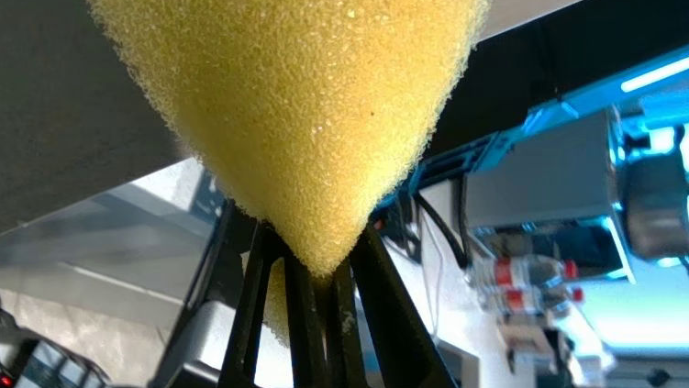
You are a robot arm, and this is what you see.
What is the depth value of the spot at pixel column 108, row 224, in meters? Reply in plain English.
I'd estimate 0.677 m.
So how far away from us is the spot at pixel column 557, row 236 in this picture, in meters? Reply in plain English.
I'd say 1.265 m.
Give me the depth of the spot at pixel column 10, row 360. (Unit: meters) Reply in plain English.
0.930 m or so.
